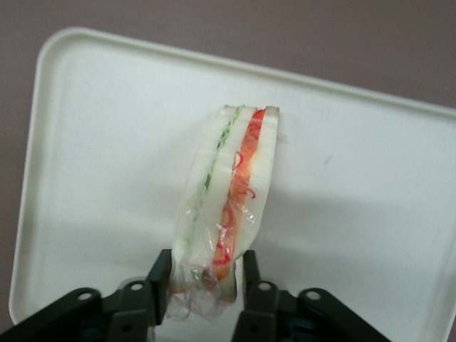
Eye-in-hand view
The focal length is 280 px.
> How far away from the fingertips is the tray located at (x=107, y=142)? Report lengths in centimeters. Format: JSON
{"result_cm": 13.9}
